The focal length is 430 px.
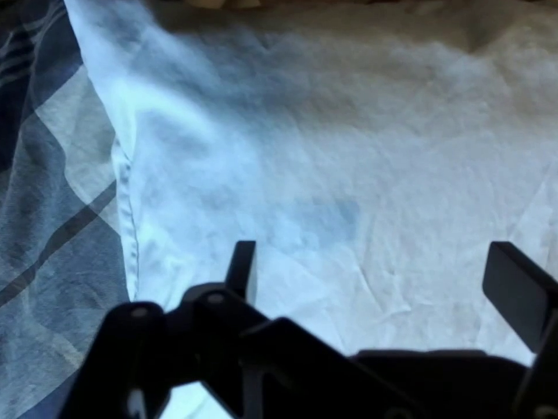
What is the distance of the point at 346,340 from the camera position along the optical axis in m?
0.244

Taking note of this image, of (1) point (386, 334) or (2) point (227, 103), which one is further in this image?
(1) point (386, 334)

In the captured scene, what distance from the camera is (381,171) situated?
0.209 m

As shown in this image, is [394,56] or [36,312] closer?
[394,56]

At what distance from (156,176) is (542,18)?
0.215 metres

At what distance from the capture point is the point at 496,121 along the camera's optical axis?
21.5 cm

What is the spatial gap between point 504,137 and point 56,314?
0.971 feet

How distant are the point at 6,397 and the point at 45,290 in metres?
0.086

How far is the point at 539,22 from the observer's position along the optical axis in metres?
0.218

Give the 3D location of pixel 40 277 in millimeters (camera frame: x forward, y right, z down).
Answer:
(284, -156, 45)

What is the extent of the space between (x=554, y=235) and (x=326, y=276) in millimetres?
154

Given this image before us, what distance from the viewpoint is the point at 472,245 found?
0.789ft

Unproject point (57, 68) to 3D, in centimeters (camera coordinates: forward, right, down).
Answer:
(26.4, -13.5, -8.6)

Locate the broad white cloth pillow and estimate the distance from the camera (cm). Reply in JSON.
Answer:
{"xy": [378, 174], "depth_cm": 20.9}

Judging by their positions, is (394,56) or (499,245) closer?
(499,245)

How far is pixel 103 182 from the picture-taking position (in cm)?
26.7

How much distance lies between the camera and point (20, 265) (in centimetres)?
28.2

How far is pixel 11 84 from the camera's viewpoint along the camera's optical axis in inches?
10.73
